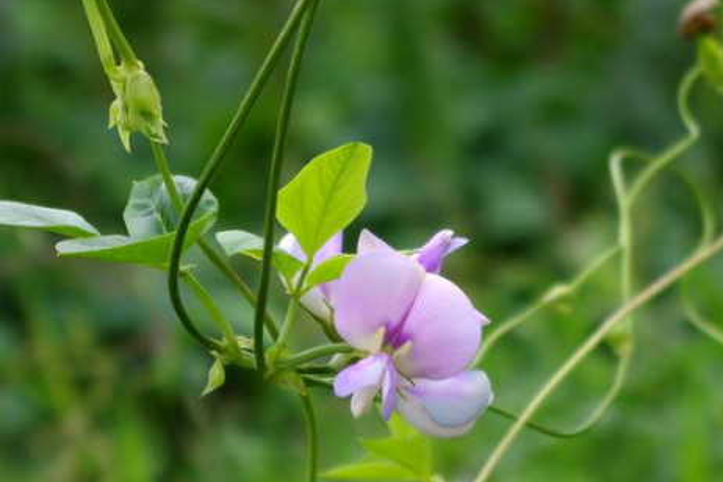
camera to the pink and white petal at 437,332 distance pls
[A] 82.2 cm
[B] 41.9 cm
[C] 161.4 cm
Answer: B
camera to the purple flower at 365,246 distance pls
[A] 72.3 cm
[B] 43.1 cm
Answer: B
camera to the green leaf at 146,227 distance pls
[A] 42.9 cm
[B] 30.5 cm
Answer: A
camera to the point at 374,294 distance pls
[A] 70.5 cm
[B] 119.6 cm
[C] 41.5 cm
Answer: C
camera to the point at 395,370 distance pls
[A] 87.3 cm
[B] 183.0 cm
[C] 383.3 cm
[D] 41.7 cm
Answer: D
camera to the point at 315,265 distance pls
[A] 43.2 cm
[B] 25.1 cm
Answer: A
